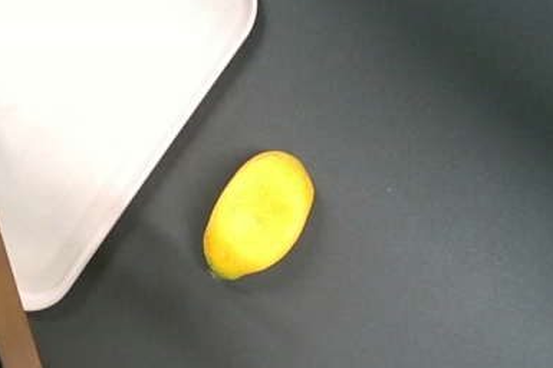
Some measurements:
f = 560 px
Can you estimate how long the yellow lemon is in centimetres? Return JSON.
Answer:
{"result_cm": 8.4}
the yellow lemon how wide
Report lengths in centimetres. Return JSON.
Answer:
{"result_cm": 5.3}
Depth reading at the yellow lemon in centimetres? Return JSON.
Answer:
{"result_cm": 32.9}
